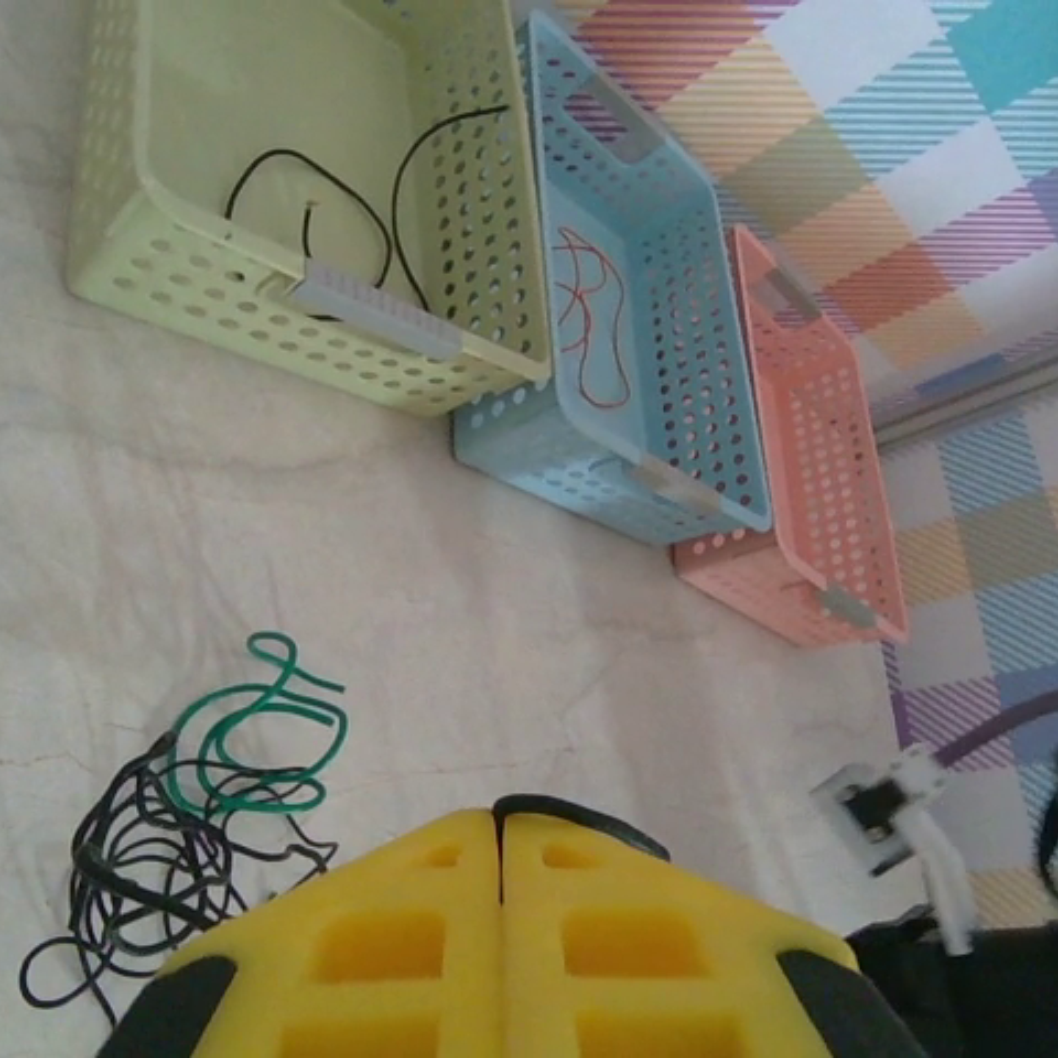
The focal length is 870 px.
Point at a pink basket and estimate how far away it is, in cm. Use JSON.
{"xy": [818, 578], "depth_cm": 56.4}
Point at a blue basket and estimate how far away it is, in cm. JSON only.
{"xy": [627, 281], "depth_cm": 67.1}
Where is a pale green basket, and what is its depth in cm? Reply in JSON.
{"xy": [206, 87], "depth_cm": 41.5}
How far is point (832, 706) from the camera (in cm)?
72.0
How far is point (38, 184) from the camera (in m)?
0.339
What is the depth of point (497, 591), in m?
0.463
